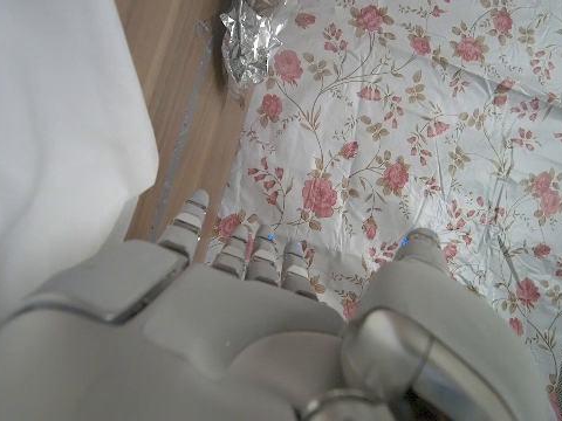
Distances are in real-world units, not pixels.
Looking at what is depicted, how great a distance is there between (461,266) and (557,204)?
0.283 meters

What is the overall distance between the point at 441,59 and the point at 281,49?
0.371 metres

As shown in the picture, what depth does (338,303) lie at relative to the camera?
572 mm

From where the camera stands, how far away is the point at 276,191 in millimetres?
567

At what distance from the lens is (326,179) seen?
57.6cm

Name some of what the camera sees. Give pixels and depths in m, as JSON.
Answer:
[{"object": "foil", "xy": [244, 47], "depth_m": 0.330}]

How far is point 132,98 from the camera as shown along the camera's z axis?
158 mm

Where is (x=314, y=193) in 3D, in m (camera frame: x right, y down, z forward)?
(0.075, -0.034, 0.571)

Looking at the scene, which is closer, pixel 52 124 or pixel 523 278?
pixel 52 124

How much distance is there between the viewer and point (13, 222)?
3.60 inches

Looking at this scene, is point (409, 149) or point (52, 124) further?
point (409, 149)

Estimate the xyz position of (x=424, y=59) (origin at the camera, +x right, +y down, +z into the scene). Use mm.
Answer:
(331, -322, 597)

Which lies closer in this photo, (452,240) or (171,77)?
(171,77)

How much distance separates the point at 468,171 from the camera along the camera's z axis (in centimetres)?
58.9

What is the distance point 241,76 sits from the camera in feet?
1.123

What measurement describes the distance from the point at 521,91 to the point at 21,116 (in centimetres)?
86.5

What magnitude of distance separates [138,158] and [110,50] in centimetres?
6.3

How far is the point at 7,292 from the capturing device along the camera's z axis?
94mm
